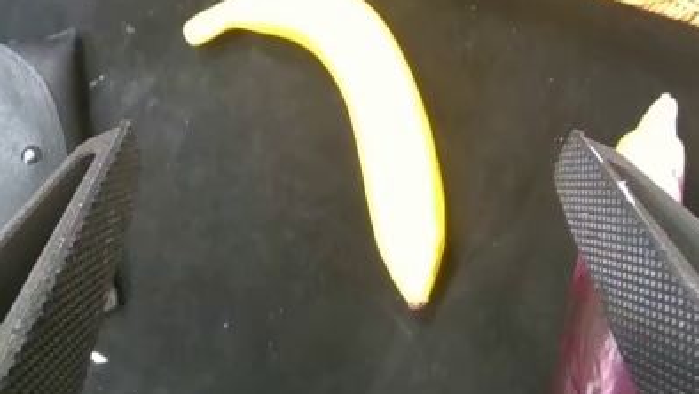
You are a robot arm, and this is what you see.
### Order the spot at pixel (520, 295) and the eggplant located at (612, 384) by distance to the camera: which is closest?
eggplant located at (612, 384)

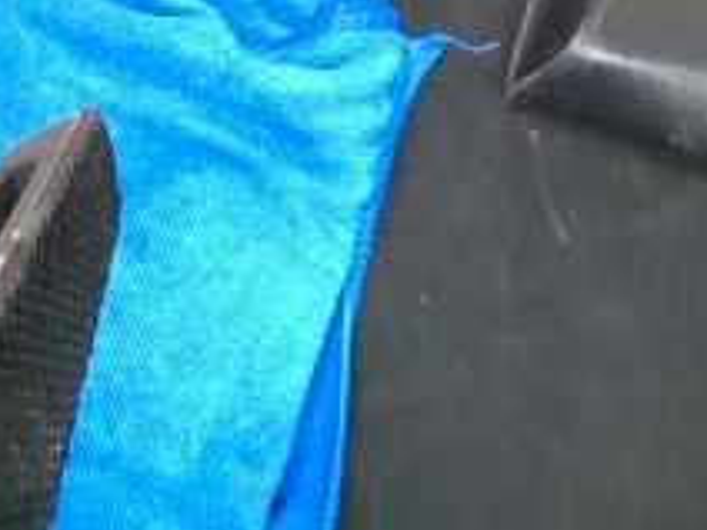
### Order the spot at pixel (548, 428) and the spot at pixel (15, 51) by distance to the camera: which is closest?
spot at pixel (15, 51)

